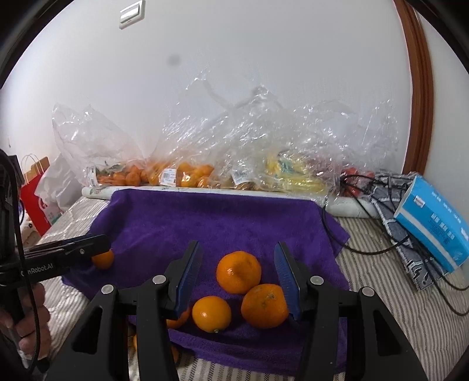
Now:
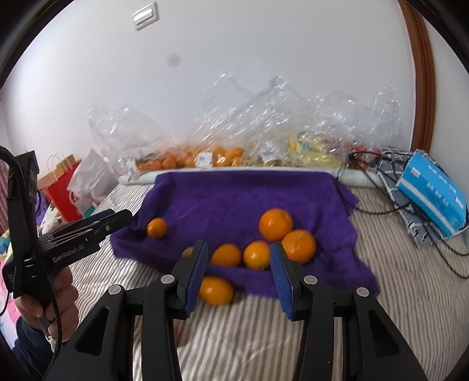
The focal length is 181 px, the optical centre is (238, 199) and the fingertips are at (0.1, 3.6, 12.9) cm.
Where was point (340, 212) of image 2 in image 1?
[326, 252]
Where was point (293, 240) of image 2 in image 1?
[260, 298]
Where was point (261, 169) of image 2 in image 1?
[230, 193]
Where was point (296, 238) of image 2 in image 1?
[264, 296]
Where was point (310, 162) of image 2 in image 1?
[291, 186]
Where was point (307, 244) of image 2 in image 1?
[278, 306]
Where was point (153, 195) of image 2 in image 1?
[105, 214]
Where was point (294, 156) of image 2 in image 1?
[271, 179]
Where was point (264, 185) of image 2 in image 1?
[233, 212]
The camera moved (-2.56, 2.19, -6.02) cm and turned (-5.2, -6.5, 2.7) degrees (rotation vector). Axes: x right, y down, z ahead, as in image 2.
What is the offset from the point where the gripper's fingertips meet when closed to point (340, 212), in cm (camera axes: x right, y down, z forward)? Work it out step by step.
Same point in image 1: (326, 252)
Lens distortion: too large to triangulate
Depth by eye ≈ 21.4 cm
Right of the camera ≈ 13.8 cm
Down from the camera ≈ 1.8 cm
Offset = (right, down, depth) − fingertips = (13.8, 1.8, 21.4) − (0.1, 3.6, 12.9) = (13.7, -1.8, 8.5) cm
Between the fingers? no
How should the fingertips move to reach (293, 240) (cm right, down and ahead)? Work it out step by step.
Same point in image 1: (260, 298)
Lens distortion: too large to triangulate
Depth by eye ≈ 19.7 cm
Right of the camera ≈ 6.4 cm
Down from the camera ≈ 4.7 cm
Offset = (right, down, depth) − fingertips = (6.4, 4.7, 19.7) − (0.1, 3.6, 12.9) = (6.3, 1.1, 6.8) cm
Between the fingers? no
